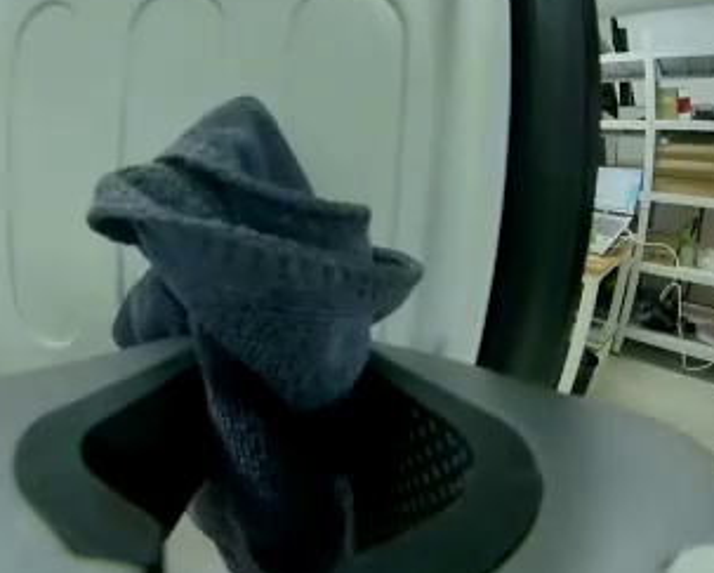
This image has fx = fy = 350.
distance camera to the spot at pixel <526, 234> - 106 millimeters
depth of the spot at pixel <357, 102> - 97 millimeters
the spot at pixel <474, 24> distance to camera - 86 millimeters
further back: the spot at pixel <5, 227> or the spot at pixel <312, 397> - the spot at pixel <5, 227>
